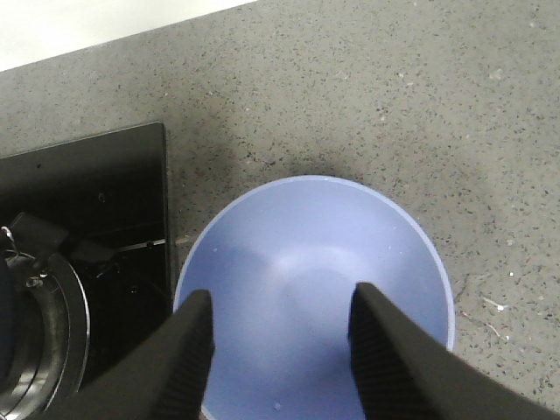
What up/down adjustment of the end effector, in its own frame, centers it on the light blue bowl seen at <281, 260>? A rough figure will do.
Move the gripper 0.08 m down.
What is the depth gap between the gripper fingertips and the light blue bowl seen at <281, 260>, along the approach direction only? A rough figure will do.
That'd be 0.17 m.
